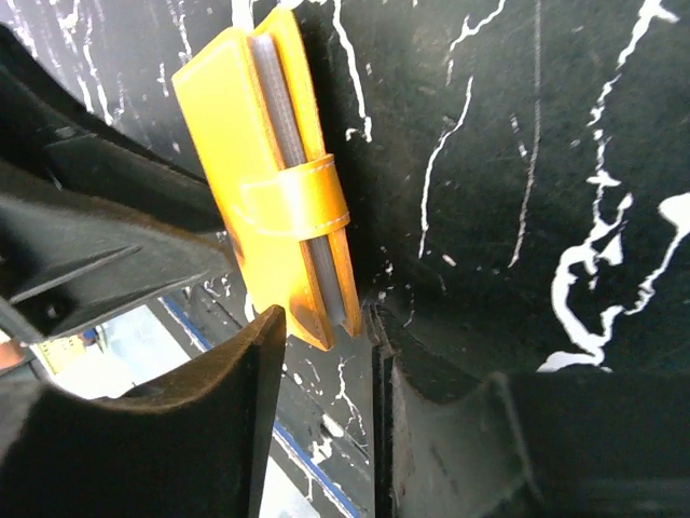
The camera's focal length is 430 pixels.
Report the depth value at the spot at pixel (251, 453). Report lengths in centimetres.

7.8

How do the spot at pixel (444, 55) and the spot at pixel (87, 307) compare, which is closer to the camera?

spot at pixel (444, 55)

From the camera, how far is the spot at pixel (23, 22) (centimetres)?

33.2

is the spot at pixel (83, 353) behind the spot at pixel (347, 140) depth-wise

Yes

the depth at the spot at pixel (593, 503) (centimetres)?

2.9

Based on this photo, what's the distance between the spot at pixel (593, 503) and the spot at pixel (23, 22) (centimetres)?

45.7

